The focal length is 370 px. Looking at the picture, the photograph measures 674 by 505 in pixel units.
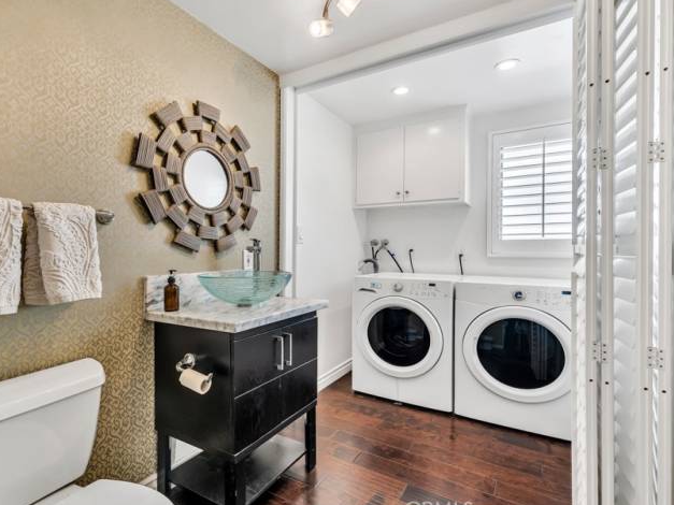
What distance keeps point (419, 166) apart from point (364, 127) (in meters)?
0.64

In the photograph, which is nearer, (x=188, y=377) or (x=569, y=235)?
(x=188, y=377)

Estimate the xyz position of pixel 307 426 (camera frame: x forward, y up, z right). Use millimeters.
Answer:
(1875, -893, -158)

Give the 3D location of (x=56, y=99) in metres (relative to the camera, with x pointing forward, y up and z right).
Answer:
(1.23, 0.55, -1.02)

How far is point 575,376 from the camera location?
5.26ft

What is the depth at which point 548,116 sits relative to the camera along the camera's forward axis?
285cm

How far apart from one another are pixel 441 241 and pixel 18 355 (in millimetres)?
2881

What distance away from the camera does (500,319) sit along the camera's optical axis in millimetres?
2355

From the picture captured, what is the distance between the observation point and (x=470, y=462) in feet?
6.54

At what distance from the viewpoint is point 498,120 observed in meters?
3.01

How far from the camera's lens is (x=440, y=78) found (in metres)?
2.44

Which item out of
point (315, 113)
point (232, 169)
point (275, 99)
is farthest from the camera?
point (315, 113)

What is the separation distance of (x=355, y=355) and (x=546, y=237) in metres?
1.66

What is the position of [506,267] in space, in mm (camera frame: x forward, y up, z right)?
(2987, -113, 1303)

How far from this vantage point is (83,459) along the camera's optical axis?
1.14m

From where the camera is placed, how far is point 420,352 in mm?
2591

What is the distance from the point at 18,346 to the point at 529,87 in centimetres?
312

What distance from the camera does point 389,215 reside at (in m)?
3.42

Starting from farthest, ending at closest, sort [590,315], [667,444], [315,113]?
[315,113]
[590,315]
[667,444]

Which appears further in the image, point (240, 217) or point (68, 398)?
point (240, 217)

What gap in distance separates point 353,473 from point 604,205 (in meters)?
1.58

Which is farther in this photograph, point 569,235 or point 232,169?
point 569,235

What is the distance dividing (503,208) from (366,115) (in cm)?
133
